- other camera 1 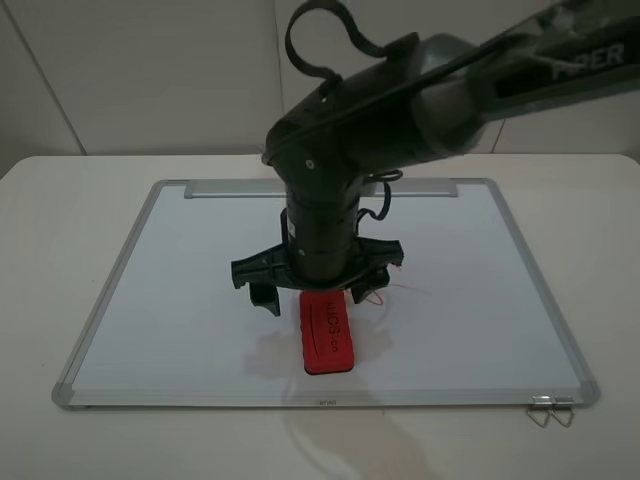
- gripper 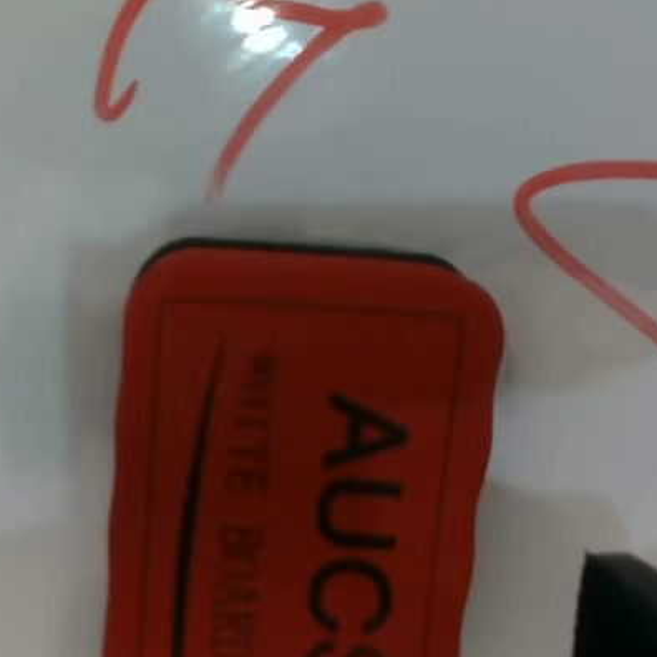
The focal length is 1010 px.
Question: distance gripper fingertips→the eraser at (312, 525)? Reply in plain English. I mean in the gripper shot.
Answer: Approximately 0.045 m.

